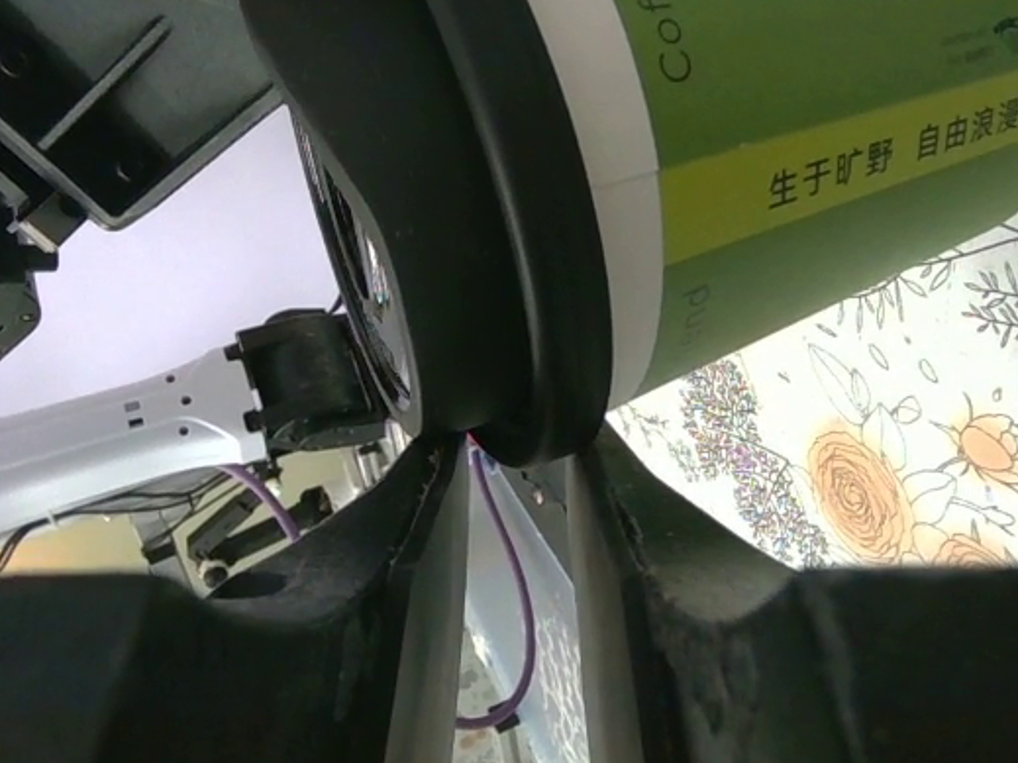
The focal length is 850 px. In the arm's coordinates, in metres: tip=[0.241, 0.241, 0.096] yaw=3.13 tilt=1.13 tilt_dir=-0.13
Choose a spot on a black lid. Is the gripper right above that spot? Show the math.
Black lid: pixel (383, 6)
Spot straight below the gripper: (950, 256)
Offset right in the image ≈ 0.002 m
Offset up in the image ≈ 0.078 m
Image right, in the arm's axes = (cos(yaw), sin(yaw)) = (cos(3.13), sin(3.13)) = (-1.000, 0.012)
Image up, in the arm's axes = (-sin(yaw), cos(yaw)) = (-0.012, -1.000)
Move = offset right × image right + offset up × image up = 0.002 × (-1.000, 0.012) + 0.078 × (-0.012, -1.000) = (-0.003, -0.078) m
Goal = tip + move = (0.241, 0.241) + (-0.003, -0.078) = (0.238, 0.163) m
Length of the move = √((-0.003)² + (-0.078)²) = 0.078 m
Lined up (within 0.02 m)? 0.078 ≥ 0.02, so no
